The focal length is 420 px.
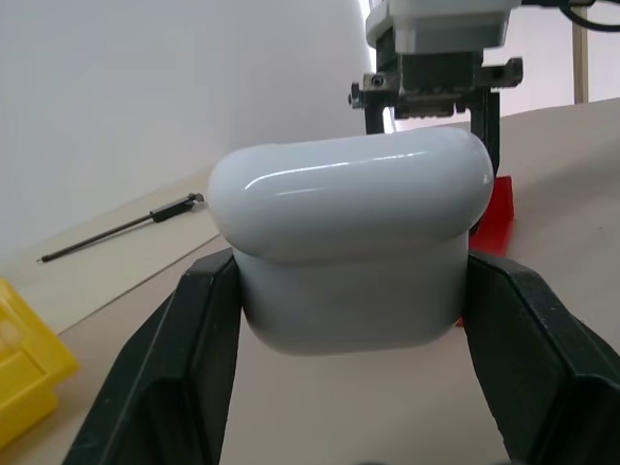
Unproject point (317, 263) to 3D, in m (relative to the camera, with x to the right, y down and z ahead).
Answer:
(0.001, 0.006, 0.083)

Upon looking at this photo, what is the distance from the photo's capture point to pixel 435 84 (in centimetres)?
18.6

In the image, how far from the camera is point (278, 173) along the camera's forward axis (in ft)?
0.25

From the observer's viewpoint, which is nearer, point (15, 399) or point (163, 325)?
point (163, 325)

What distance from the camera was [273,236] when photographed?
0.249 ft

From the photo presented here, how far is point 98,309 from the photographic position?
0.34m

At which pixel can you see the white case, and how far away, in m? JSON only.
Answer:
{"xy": [352, 255], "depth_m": 0.081}

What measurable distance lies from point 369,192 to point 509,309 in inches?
1.26

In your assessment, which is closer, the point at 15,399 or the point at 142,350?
the point at 142,350

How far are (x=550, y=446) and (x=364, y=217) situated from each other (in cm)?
4.7

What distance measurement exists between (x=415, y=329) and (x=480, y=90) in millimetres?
155

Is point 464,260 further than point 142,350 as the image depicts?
Yes

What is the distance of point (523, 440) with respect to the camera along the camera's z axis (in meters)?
0.07

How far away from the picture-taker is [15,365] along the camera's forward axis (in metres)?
0.20

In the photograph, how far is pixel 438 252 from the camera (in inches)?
3.27

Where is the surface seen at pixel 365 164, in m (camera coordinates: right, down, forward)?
(0.010, -0.012, 0.075)

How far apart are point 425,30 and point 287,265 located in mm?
127

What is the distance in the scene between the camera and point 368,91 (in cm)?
21.1
